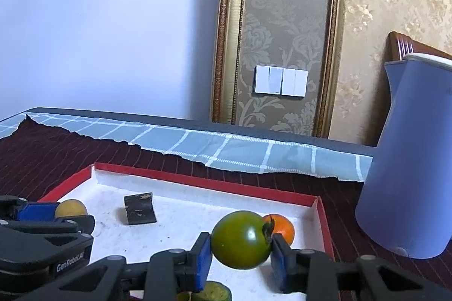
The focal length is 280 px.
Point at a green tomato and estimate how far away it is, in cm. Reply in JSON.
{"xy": [241, 244], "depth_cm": 12.6}
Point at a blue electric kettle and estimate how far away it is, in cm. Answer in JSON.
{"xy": [427, 161], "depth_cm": 25.5}
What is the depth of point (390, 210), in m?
0.296
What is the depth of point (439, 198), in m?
0.257
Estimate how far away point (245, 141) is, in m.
0.572
